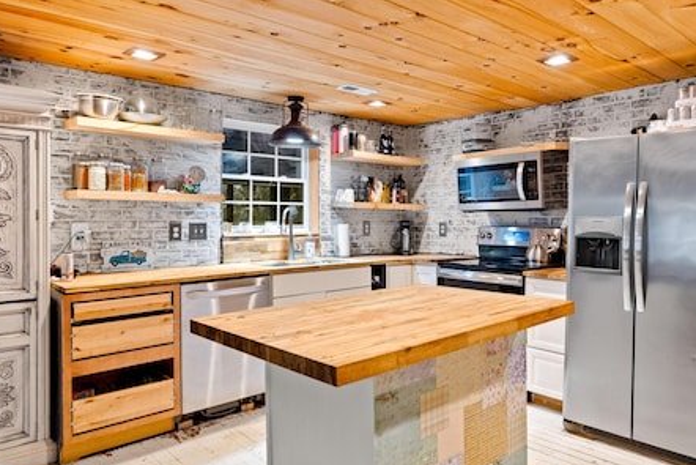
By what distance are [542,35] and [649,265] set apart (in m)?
1.49

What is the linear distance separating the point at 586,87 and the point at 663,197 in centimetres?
149

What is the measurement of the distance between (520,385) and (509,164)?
2771 mm

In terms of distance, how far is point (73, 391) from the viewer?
3318 mm

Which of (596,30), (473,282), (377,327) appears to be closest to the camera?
(377,327)

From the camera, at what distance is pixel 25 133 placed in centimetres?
308

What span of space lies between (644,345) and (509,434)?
1337 mm

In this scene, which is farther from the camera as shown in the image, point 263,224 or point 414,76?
point 263,224

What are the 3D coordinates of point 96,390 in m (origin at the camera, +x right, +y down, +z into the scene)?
(-1.62, 1.02, 3.45)

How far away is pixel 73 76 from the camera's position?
3781 millimetres

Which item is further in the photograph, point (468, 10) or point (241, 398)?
point (241, 398)

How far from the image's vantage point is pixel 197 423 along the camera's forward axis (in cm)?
372

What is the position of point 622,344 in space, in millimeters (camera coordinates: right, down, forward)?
(1691, 688, 3202)

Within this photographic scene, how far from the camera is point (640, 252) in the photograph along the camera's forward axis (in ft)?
10.1

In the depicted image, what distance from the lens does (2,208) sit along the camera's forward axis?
9.96 ft

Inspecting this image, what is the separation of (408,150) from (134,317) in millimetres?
3689

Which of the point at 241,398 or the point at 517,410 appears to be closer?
the point at 517,410

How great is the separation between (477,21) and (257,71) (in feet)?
5.42

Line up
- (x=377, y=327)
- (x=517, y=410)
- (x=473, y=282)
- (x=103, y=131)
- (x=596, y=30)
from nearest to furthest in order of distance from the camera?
(x=377, y=327) → (x=517, y=410) → (x=596, y=30) → (x=103, y=131) → (x=473, y=282)

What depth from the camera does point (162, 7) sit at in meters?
2.63

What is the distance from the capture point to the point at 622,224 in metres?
3.18

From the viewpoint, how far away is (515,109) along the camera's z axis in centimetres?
505

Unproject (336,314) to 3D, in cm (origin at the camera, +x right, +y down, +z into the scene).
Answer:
(-4, 32, 208)
